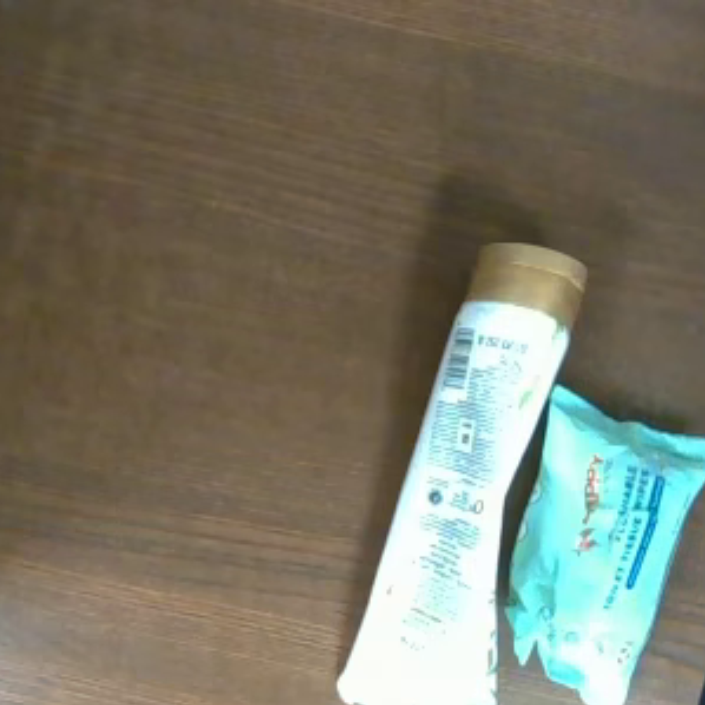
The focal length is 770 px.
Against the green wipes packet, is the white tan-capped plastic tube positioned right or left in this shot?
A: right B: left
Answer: B
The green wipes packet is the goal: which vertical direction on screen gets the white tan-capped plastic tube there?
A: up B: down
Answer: A
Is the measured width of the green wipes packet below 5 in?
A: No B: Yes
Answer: B
